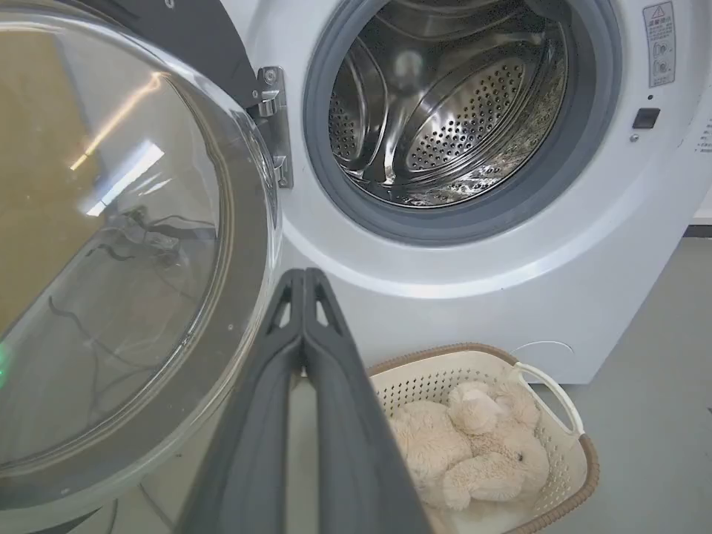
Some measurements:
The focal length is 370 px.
Which one is closer to the lens, point [699, 40] or point [486, 402], in this image? point [699, 40]
So how far is point [496, 283] from point [486, 402] in inches? Digits only. 6.5
Q: distance between point [465, 389] and point [556, 193] in inches? Digits only. 12.0
Am I right that point [556, 193] is closer to the camera than point [376, 98], or not? (yes/no) yes
what is distance of point [496, 283] to the camera
In inches, please. Digits only. 21.4
Please tell me the depth of point [465, 389] as seen from the camera. In inches, please. Digits only. 22.5
